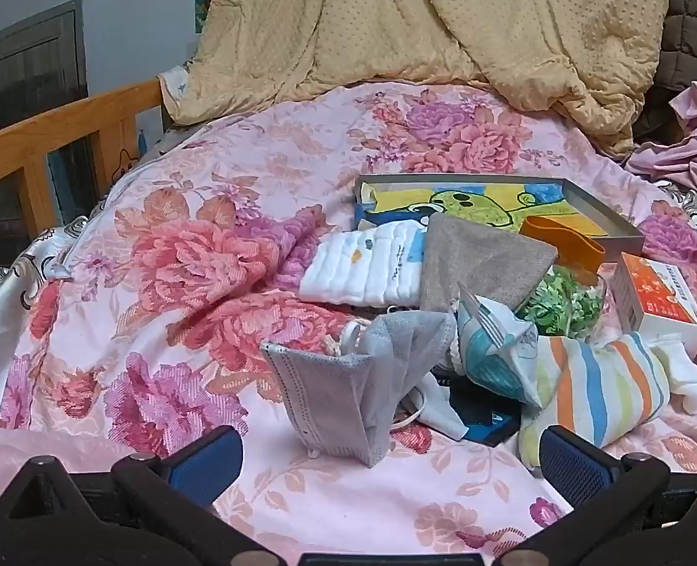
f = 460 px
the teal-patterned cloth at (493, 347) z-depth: 11in
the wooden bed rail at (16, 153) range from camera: 18in
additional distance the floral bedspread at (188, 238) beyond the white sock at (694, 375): 5in
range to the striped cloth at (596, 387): 11in
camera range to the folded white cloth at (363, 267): 16in
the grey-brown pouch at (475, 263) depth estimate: 15in
